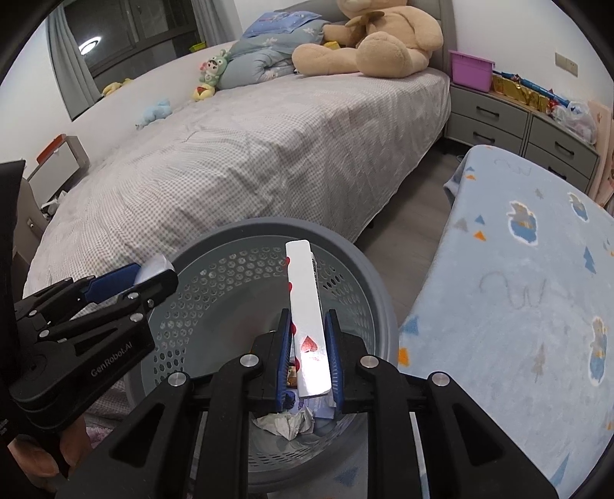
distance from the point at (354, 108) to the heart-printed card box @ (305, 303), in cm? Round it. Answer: Somewhere around 50 cm.
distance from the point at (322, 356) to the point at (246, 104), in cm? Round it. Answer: Somewhere around 69 cm.
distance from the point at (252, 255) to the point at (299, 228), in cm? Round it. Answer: Somewhere around 8 cm.
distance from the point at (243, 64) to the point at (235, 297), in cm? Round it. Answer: Somewhere around 135 cm.
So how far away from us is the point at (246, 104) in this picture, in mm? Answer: The camera is 555 mm from the point at (246, 104).
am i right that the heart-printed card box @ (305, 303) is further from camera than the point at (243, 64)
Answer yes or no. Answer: No.
